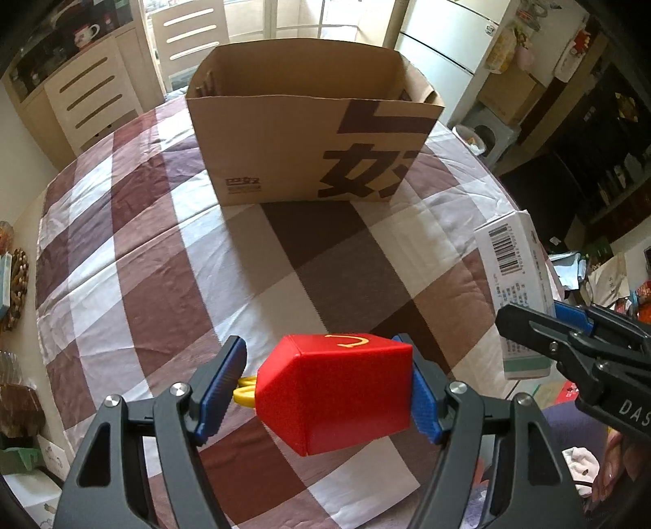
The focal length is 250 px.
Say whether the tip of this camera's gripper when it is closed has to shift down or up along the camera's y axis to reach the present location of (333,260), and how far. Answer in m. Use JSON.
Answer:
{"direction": "up", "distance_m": 0.049}

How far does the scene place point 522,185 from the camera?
59.93 inches

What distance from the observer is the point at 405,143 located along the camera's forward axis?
0.707 feet

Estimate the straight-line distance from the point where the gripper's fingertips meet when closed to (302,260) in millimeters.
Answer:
162

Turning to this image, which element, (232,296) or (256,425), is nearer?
(256,425)

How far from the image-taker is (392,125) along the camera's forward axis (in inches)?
7.46

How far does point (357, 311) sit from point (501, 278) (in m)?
0.176

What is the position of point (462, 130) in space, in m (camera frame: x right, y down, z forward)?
(0.898, -0.891, 1.192)

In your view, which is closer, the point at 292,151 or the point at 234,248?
the point at 292,151

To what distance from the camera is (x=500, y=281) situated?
11.0 centimetres

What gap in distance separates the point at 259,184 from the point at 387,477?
1.205 ft

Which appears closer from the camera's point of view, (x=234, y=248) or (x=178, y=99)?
(x=234, y=248)

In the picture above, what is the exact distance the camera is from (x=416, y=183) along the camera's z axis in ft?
1.137

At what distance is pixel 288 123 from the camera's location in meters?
0.179

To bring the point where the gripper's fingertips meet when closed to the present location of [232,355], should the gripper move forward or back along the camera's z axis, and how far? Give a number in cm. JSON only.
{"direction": "back", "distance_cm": 3.0}

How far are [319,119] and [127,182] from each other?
1.090 ft

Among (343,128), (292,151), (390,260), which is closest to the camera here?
(343,128)

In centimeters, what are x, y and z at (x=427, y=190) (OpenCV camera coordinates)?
(16.6, -12.7, 34.5)

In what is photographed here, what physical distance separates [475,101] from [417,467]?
5.998ft

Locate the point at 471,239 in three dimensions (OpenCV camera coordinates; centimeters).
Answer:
(22.9, -5.1, 32.5)

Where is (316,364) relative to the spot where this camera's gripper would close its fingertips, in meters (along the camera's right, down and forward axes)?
(-0.001, -0.005, -0.053)

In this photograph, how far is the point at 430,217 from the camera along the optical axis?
327 millimetres

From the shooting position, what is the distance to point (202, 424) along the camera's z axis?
63 mm

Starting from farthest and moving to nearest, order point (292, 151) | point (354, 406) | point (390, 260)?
point (390, 260)
point (292, 151)
point (354, 406)

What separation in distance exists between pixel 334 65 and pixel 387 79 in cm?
7.6

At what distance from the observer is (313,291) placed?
27.3cm

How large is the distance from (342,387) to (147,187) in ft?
1.255
